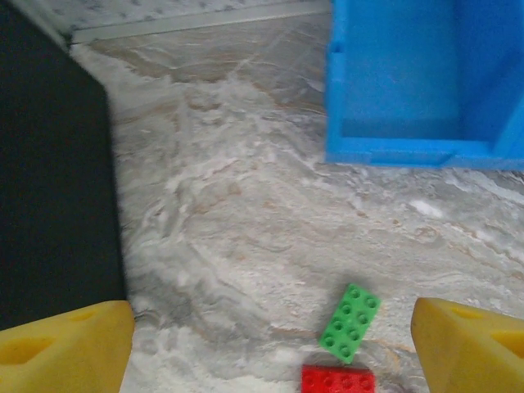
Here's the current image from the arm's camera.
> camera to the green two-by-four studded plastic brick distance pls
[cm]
Around 29 cm.
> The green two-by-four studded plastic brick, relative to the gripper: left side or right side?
Right.
